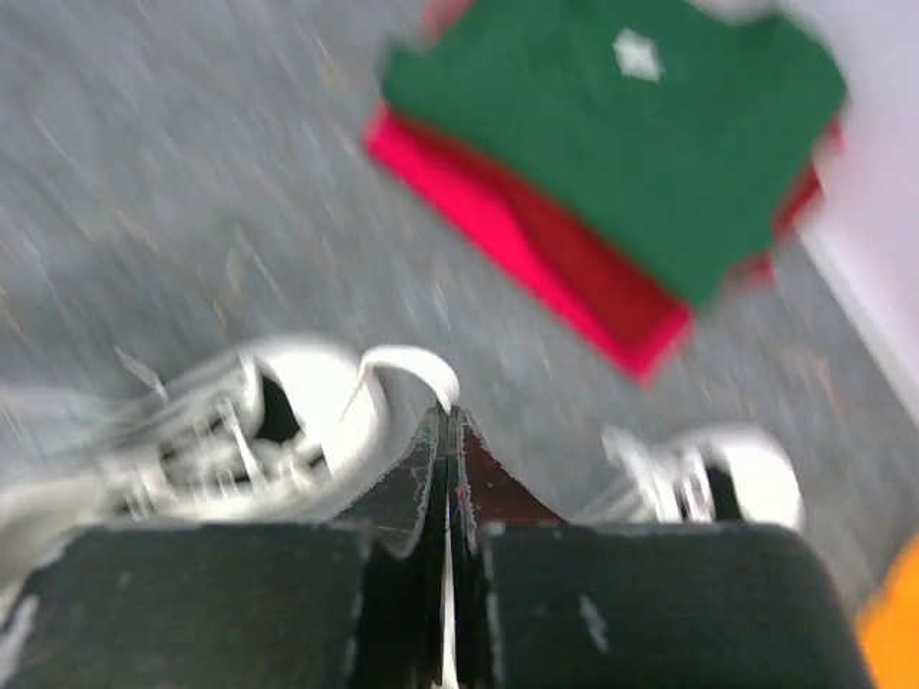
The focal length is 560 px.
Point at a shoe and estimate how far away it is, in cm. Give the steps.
Pixel: (720, 472)
Opposite edges: (623, 469), (796, 480)
Size in the image = sqrt((796 - 623)**2 + (480 - 469)**2) = 173 px
Real size ~ 11.0 cm
Distance from the camera = focal length * real size / size in the image = 560 * 11.0 / 173 = 35.6 cm
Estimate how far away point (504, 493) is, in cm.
9.0
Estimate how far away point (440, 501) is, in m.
0.09
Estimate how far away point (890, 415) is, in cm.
40.0
